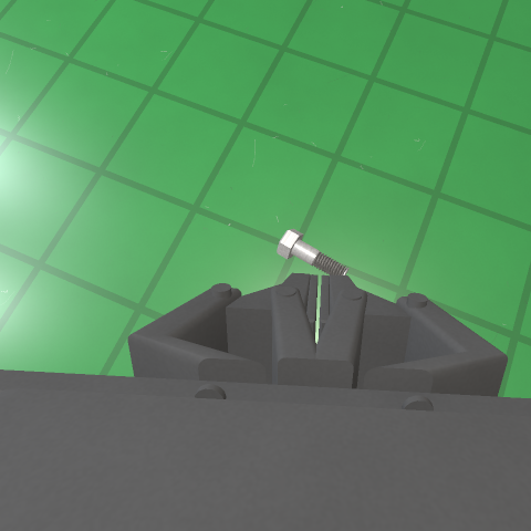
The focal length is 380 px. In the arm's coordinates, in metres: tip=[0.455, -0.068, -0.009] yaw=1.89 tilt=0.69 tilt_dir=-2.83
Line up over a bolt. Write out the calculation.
Bolt: at (308, 253)
Going straight down, the gripper lands at: (316, 334)
Gap right in the image: about -0.005 m
Gap up in the image: about 0.035 m
Image right, in the arm's axes = (cos(yaw), sin(yaw)) = (cos(1.89), sin(1.89)) = (-0.314, 0.949)
Image up, in the arm's axes = (-sin(yaw), cos(yaw)) = (-0.949, -0.314)
Move = gap right * image right + gap up * image up = -0.005 * (-0.314, 0.949) + 0.035 * (-0.949, -0.314) = (-0.032, -0.016) m
New position = tip + move = (0.455, -0.068) + (-0.032, -0.016) = (0.423, -0.084) m
Distance to move = sqrt((-0.032)^2 + (-0.016)^2) = 0.036 m
Lined up to begin with (within 0.02 m)? 0.036 >= 0.02, so no
